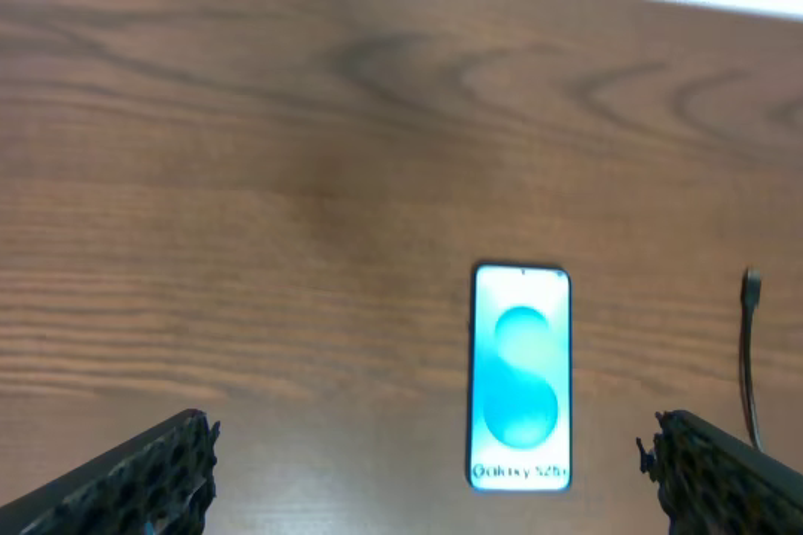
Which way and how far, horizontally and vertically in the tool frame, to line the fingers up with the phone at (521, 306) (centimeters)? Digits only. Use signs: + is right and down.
6.7, 11.0
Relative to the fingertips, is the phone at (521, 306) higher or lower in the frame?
higher
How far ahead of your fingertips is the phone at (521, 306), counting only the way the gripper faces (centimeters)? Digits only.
23.7
